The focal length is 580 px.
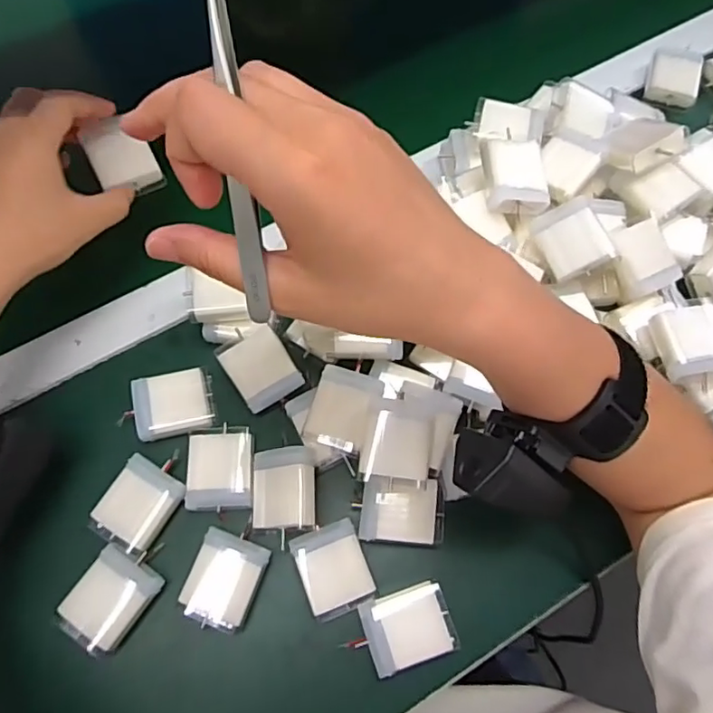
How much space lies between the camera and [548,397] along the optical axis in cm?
25.7

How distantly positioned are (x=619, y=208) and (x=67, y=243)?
0.371 metres

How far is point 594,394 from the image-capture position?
0.845ft

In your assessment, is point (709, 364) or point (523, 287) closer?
point (523, 287)

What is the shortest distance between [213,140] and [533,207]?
10.58 inches

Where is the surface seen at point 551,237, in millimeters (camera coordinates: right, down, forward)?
(131, -80, 389)

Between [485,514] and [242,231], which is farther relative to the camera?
[485,514]

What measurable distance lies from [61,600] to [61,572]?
16 millimetres

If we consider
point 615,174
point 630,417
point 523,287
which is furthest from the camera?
point 615,174

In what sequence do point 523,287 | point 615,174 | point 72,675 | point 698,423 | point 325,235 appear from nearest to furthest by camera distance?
point 325,235, point 523,287, point 698,423, point 72,675, point 615,174

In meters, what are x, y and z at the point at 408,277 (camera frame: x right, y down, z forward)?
(0.018, -0.028, 0.205)

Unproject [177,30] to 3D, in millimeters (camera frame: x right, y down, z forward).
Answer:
(-277, -506, 908)

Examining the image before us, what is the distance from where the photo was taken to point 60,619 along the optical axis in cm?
34.0

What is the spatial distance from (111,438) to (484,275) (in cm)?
29.2

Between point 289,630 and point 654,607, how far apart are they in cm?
20.5

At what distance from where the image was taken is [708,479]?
295mm

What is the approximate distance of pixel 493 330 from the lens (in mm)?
222

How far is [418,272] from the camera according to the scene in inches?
8.07

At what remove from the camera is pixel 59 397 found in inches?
15.81

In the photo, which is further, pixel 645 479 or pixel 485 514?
pixel 485 514

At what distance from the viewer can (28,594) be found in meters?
0.340

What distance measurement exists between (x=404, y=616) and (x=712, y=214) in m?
0.364

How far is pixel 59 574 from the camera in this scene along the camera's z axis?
34.6cm
